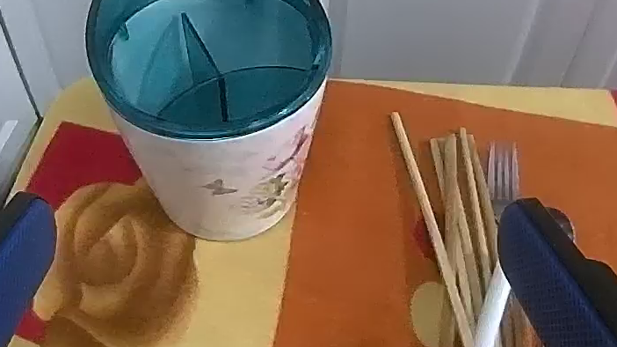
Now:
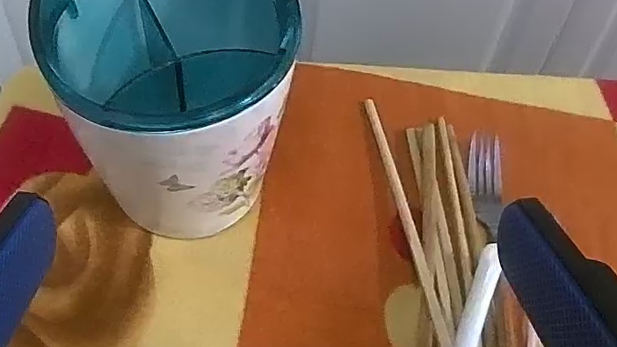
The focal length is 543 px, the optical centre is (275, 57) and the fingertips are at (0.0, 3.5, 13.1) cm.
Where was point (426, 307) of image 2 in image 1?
[448, 302]
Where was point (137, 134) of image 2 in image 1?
[186, 141]
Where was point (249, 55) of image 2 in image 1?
[284, 72]
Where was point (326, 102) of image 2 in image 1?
[355, 115]
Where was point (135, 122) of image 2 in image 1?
[184, 131]
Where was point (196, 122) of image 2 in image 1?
[238, 131]
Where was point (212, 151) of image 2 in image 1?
[253, 157]
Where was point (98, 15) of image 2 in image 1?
[146, 36]
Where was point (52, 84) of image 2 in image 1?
[108, 96]
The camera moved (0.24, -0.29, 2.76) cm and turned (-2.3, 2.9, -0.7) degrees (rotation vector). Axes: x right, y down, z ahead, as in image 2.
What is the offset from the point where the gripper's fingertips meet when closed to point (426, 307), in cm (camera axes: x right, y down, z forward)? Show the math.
In image 1: (448, 302)
Lens distortion: too large to triangulate
Depth by eye ≈ 25.9 cm
Right of the camera ≈ 8.0 cm
Down from the camera ≈ 13.2 cm
Offset = (right, down, depth) − fingertips = (8.0, 13.2, 25.9) − (0.0, 3.5, 13.1) = (8.0, 9.7, 12.8) cm
Between the fingers? no
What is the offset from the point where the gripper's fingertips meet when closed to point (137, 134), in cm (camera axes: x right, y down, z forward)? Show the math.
In image 1: (186, 141)
Lens distortion: too large to triangulate
Depth by eye ≈ 20.2 cm
Right of the camera ≈ -5.3 cm
Down from the camera ≈ 2.9 cm
Offset = (right, down, depth) − fingertips = (-5.3, 2.9, 20.2) − (0.0, 3.5, 13.1) = (-5.3, -0.6, 7.1) cm
Between the fingers? no
